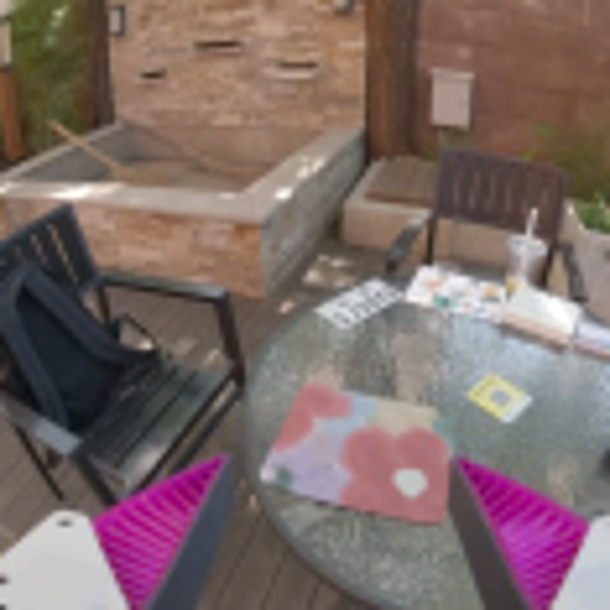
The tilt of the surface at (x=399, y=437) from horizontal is 1 degree.
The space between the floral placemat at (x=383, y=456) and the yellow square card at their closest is 2.9in.
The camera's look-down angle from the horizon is 34 degrees.
